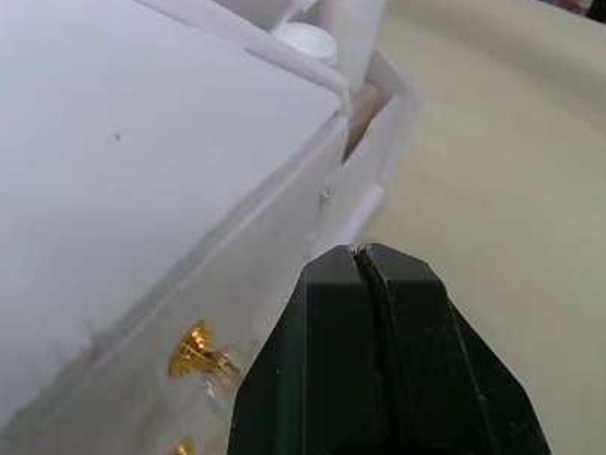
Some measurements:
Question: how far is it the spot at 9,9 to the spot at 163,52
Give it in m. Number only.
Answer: 0.045

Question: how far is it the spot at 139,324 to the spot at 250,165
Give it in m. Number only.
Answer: 0.044

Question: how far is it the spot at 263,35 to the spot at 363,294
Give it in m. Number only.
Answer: 0.112

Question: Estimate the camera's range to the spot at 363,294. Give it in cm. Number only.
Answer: 7.4

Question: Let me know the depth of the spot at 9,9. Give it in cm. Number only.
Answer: 16.2

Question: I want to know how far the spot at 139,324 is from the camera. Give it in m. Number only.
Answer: 0.103

